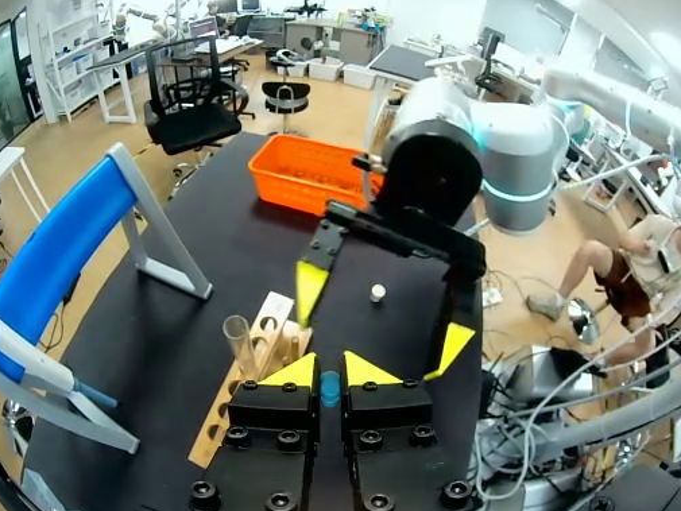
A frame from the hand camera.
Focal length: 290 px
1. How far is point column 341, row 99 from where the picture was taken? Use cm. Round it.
I'd say 283 cm.
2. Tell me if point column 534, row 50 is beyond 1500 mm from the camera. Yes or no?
Yes.
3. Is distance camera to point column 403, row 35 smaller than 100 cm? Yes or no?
No.
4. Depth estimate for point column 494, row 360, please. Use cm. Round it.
Around 123 cm.
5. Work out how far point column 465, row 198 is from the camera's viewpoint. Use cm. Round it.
I'd estimate 19 cm.
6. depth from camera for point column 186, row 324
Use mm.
Looks like 401 mm.
